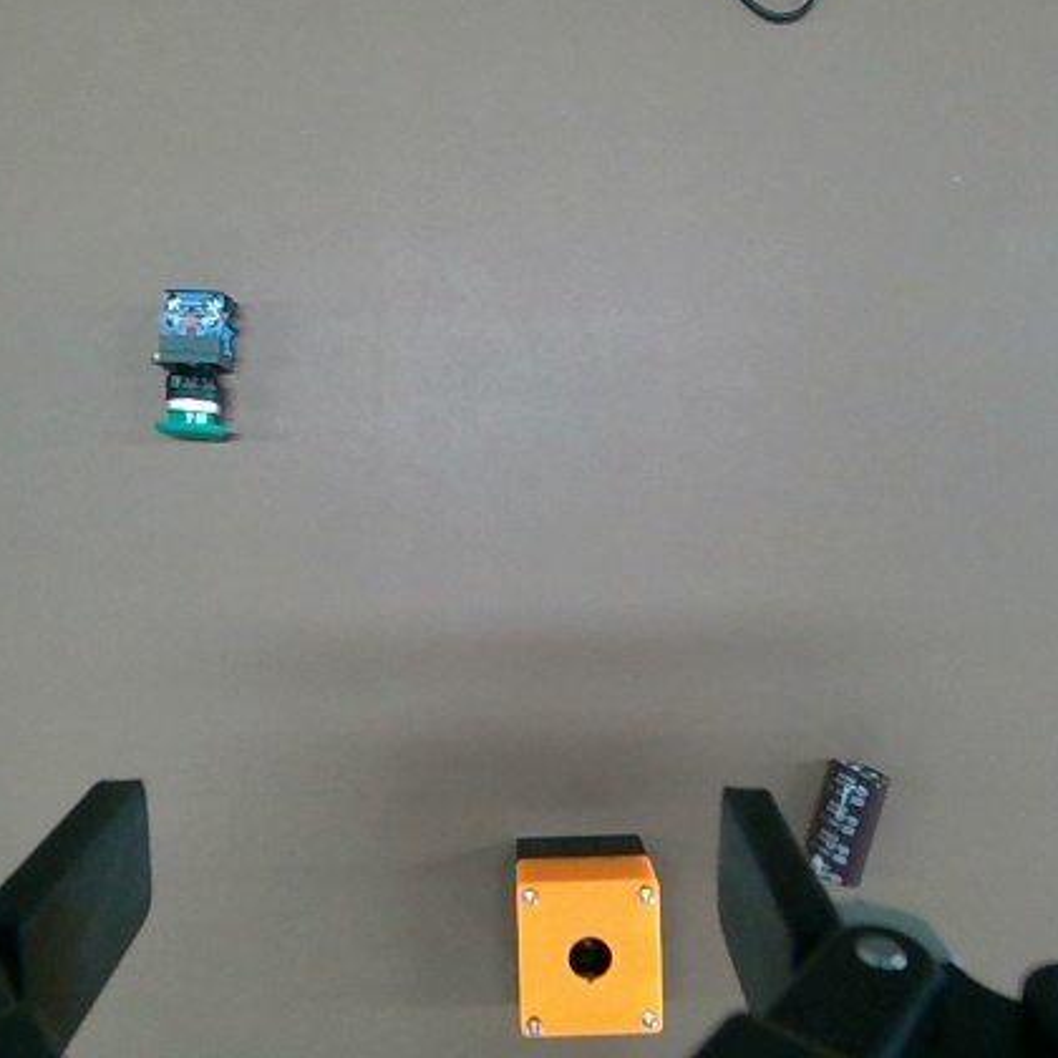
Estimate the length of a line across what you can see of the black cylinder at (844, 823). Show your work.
Physical span ≈ 3.2 cm
Edge pixels: (815, 815), (876, 832)
Span in pixels = √((876 − 815)² + (832 − 815)²) = 63 px
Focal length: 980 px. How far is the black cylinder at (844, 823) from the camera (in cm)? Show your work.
Distance = focal length × physical span ÷ span in pixels = 980 × 3.2 ÷ 63 = 49.8 cm
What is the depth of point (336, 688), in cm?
55.0
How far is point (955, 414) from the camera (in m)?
0.553
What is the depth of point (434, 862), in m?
0.550
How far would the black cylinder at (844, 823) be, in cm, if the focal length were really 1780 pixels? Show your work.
Distance = focal length × physical span ÷ span in pixels = 1780 × 3.2 ÷ 63 = 90.4 cm
